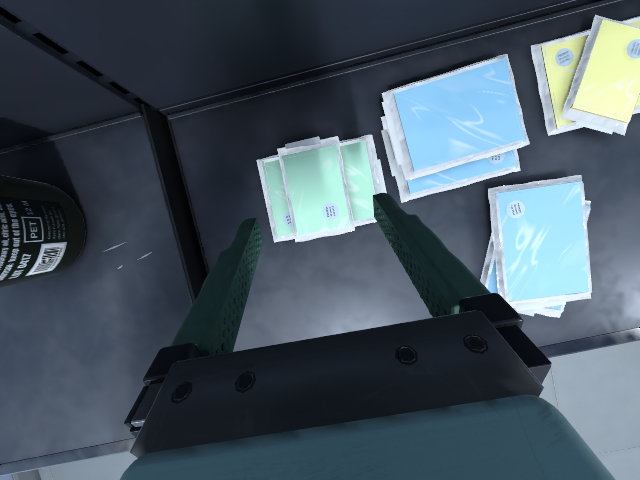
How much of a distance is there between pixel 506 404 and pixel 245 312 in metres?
0.241

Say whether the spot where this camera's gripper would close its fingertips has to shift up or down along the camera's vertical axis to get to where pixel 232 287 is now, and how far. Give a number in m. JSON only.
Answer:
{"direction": "down", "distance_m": 0.036}

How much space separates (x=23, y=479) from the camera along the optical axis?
56.30 inches

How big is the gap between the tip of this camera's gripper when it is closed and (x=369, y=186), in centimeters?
9.0

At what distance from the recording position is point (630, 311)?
0.783ft

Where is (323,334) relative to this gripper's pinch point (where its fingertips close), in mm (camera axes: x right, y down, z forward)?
(6, 113, 84)

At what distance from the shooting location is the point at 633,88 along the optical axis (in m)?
0.212

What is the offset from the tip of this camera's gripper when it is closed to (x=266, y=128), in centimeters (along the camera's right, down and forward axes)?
(-5.0, -9.4, 7.3)

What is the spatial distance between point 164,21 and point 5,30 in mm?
82

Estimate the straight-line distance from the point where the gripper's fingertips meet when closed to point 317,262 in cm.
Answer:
8.8

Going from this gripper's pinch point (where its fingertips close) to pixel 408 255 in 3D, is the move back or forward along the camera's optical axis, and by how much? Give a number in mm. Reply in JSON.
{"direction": "back", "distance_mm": 61}

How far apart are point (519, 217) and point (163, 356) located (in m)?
0.278

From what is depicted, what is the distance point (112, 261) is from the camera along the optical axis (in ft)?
0.781

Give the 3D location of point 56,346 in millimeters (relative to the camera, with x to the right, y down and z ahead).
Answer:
(-265, 107, 246)

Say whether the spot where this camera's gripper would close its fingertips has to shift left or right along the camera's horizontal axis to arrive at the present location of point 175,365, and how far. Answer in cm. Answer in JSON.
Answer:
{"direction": "left", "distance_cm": 3.5}

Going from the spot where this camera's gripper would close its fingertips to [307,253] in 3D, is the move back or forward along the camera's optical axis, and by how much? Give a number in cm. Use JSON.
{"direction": "forward", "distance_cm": 7.9}

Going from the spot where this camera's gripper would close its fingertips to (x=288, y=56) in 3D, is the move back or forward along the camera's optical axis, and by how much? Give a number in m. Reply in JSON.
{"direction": "forward", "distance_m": 0.039}

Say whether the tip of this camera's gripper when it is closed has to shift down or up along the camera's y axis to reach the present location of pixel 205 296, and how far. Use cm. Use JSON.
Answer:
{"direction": "down", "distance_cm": 3.9}

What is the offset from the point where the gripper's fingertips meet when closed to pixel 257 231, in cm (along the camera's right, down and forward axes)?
(-3.8, 1.0, -0.8)

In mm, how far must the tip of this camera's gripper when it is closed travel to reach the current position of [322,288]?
104
